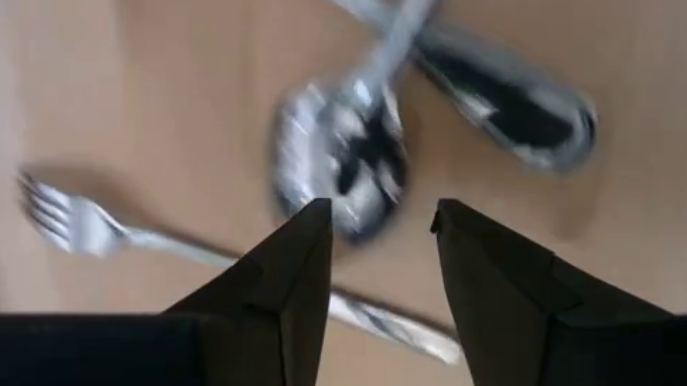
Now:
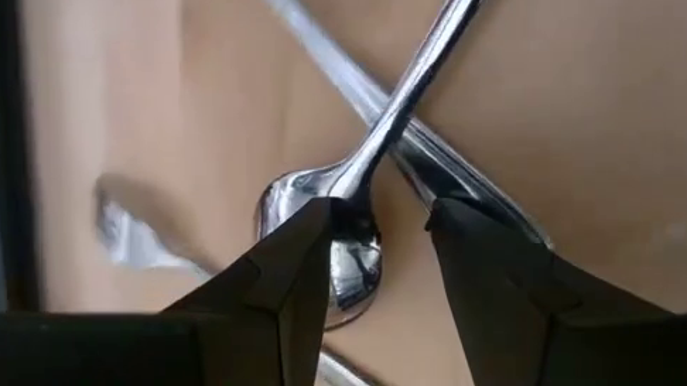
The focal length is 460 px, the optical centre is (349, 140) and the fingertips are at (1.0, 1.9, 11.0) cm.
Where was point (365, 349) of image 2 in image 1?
[385, 279]
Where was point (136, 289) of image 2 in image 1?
[80, 274]
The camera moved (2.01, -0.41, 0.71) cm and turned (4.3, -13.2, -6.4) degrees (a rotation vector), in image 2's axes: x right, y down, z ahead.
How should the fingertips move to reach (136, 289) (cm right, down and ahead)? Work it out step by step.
In image 1: (80, 274)
Lens distortion: small
Corrected for the turn = (80, 274) rotated by (-4.3, 13.2, 6.4) degrees = (190, 274)
Disparity in x = 190 - 136 = 54 px
Pixels from centre = 190 - 349 = -159 px
Depth = (focal length · move right - pixels from centre · move ahead) / disparity = (460 · 2.01 - (-159) · 0.71) / 54 = (924.6 - (-112.89)) / 54 = 1037.49 / 54 = 19.2 cm
Right of the camera = (x - centre x) · depth / focal length = (136 - 349) · 19.2 / 460 = -8.9 cm
Down from the camera = (y - centre y) · depth / focal length = (289 - 140) · 19.2 / 460 = 6.2 cm
Offset = (right, down, depth) - fingertips = (-8.9, 6.2, 19.2) - (1.0, 1.9, 11.0) = (-9.9, 4.3, 8.2) cm
Would closing now pinch that exact spot? no
